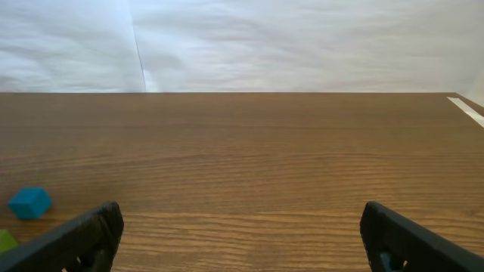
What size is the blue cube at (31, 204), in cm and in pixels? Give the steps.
True size ~ 3.8 cm
Edges: (19, 192), (42, 214)
Size in pixels = sqrt((42 - 19)**2 + (214 - 192)**2) = 32 px
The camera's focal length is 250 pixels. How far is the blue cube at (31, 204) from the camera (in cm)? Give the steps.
Distance = focal length * true size / size in pixels = 250 * 3.8 / 32 = 29.7 cm
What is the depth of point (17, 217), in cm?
30.5
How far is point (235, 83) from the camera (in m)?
0.625
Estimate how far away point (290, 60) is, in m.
0.592
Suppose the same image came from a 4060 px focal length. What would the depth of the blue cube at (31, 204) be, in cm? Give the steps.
Distance = focal length * true size / size in pixels = 4060 * 3.8 / 32 = 482.1 cm
